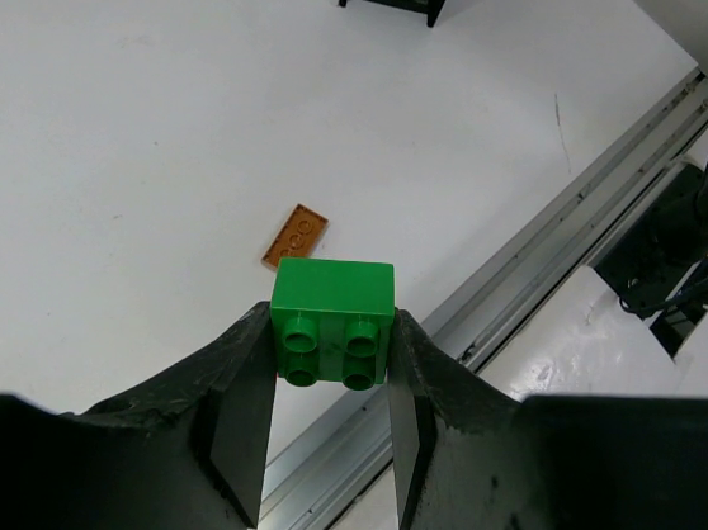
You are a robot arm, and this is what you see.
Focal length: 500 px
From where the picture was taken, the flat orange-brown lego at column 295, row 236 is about 0.441 m away.
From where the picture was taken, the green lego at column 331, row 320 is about 0.128 m away.
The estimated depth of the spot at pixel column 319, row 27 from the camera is 0.525 m.
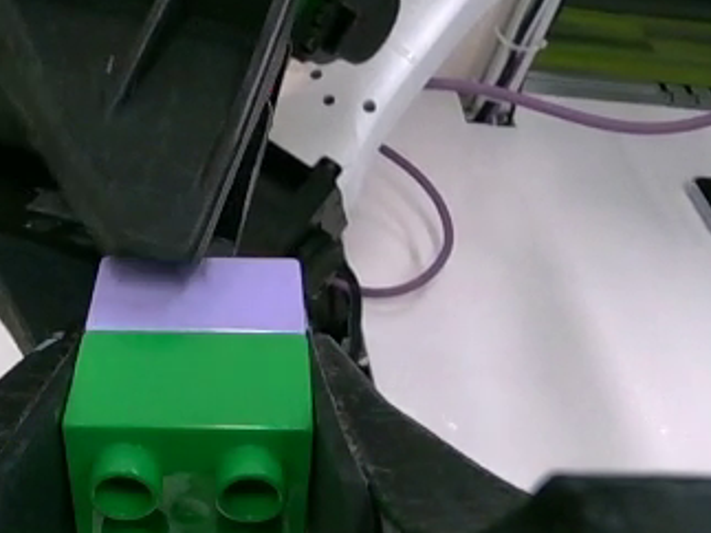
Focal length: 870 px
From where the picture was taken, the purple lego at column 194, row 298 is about 0.129 m away.
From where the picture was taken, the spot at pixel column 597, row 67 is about 2.762 m away.
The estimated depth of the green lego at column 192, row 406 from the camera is 0.110 m.
